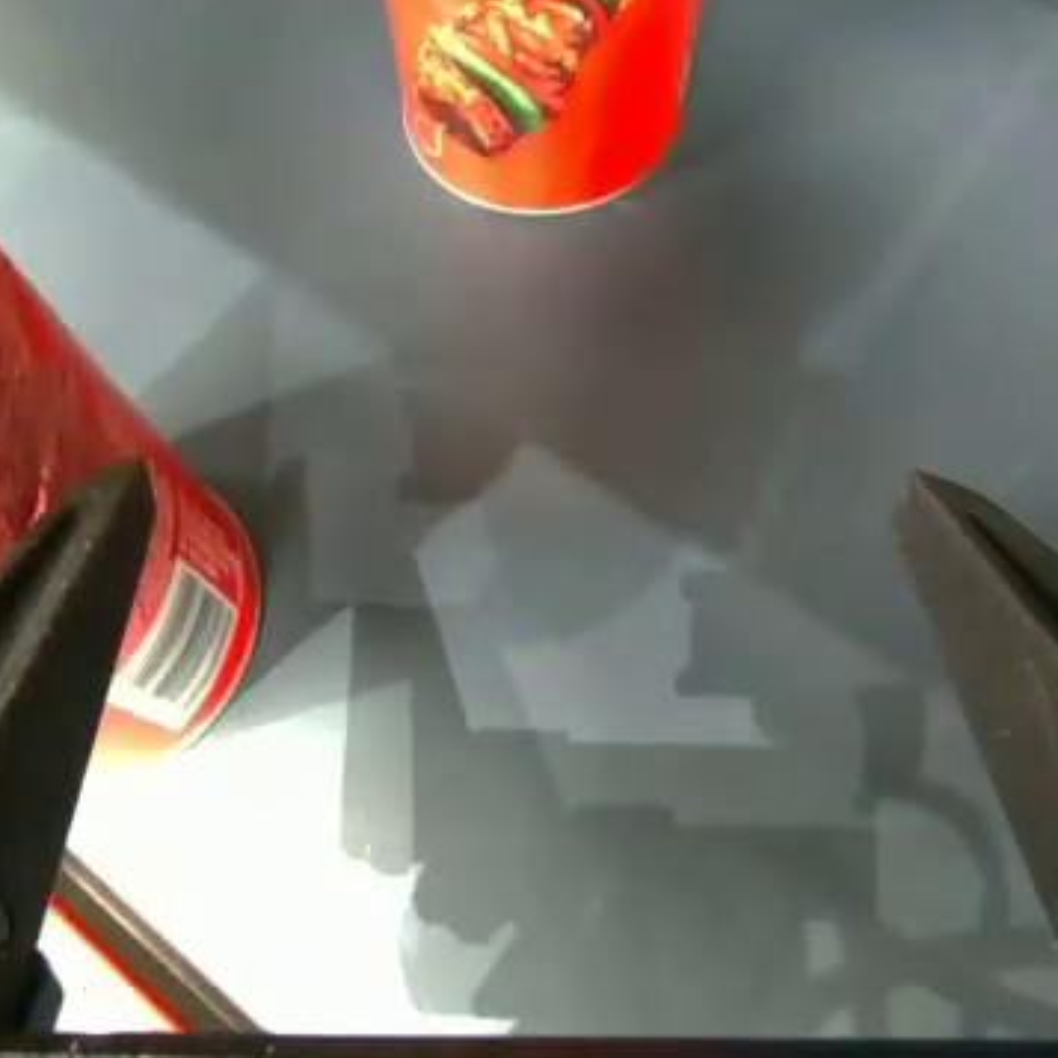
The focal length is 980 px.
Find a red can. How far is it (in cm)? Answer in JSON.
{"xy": [540, 69], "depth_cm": 21.5}
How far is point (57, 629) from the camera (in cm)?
9.4
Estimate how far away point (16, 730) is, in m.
0.09
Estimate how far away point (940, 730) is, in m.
0.20
